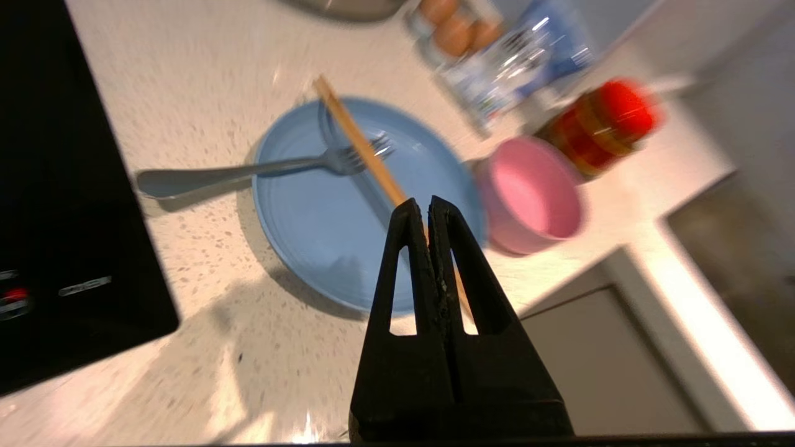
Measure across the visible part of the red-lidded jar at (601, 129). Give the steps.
Physical size ≈ 8.1 cm
Endpoints: (577, 98), (624, 157)
Size in the image = √((624 − 577)² + (157 − 98)²) = 75 px
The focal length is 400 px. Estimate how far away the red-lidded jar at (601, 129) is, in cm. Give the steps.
Distance = focal length × physical size / size in the image = 400 × 8.1 / 75 = 43.2 cm
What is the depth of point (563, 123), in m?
0.44
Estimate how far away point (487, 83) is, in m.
0.45
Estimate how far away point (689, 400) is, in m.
0.51
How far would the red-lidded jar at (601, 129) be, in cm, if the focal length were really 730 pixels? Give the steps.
Distance = focal length × physical size / size in the image = 730 × 8.1 / 75 = 78.8 cm
